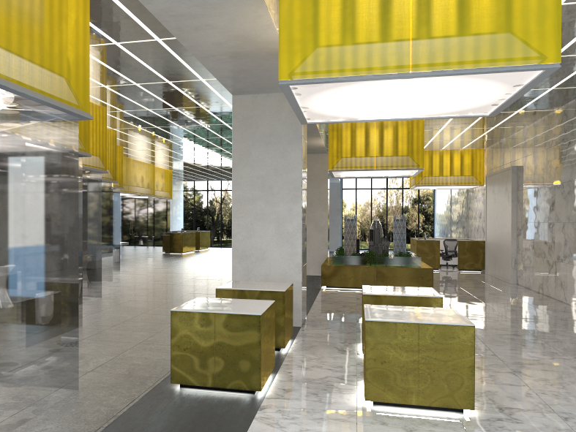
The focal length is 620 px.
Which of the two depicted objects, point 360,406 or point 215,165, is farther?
point 215,165

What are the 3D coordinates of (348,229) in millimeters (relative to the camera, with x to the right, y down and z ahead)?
(2200, 541, 24992)

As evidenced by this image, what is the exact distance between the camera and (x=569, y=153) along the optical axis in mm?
20321

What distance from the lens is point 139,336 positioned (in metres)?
12.6

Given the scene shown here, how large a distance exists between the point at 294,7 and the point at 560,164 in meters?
15.4

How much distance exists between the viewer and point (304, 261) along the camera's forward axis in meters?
15.4

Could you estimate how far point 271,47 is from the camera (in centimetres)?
1084

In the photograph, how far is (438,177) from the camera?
32.8 metres

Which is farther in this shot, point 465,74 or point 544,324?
point 544,324

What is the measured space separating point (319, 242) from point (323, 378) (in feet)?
60.7

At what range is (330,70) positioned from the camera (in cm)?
790

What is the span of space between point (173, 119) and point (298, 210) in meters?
8.47

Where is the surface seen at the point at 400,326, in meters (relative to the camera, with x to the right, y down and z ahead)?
(1.38, 1.41, 8.39)

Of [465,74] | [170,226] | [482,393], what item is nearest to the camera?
[465,74]

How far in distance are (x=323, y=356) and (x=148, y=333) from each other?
3.81 meters

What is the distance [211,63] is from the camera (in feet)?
38.5

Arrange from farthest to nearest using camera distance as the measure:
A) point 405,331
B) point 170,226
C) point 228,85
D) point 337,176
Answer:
point 170,226 → point 337,176 → point 228,85 → point 405,331

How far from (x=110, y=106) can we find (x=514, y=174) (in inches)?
633

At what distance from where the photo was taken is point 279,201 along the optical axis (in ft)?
48.1

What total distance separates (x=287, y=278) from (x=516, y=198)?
14.8 m

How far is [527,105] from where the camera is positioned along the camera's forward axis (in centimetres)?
2076

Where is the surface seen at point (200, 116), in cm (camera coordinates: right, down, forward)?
(-292, -334, 2085)

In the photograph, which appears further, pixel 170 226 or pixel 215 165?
pixel 170 226
